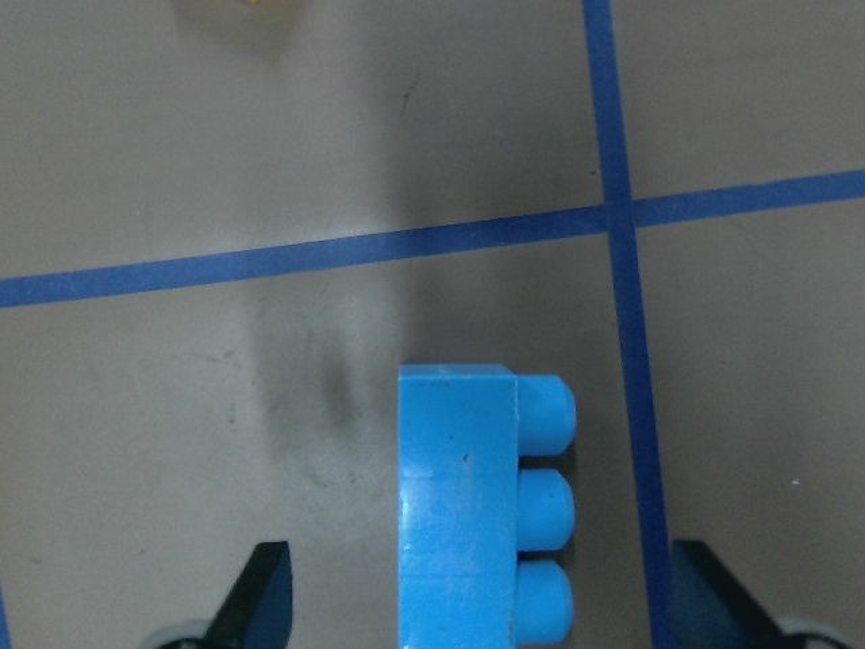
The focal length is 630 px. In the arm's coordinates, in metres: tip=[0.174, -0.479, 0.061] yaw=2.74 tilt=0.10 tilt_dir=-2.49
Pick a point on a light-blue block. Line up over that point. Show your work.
Light-blue block: pixel (473, 510)
Spot straight below the gripper: (471, 507)
Gap right in the image ≈ 0.002 m
Gap up in the image ≈ -0.001 m
Image right, in the arm's axes = (cos(yaw), sin(yaw)) = (cos(2.74), sin(2.74)) = (-0.920, 0.391)
Image up, in the arm's axes = (-sin(yaw), cos(yaw)) = (-0.391, -0.920)
Move = gap right × image right + gap up × image up = 0.002 × (-0.920, 0.391) + (-0.001) × (-0.391, -0.920) = (-0.001, 0.002) m
Target = tip + move = (0.174, -0.479) + (-0.001, 0.002) = (0.173, -0.477) m
Distance to move = √((-0.001)² + 0.002²) = 0.002 m
Lined up before the move (within 0.02 m)? 0.002 < 0.02, so yes
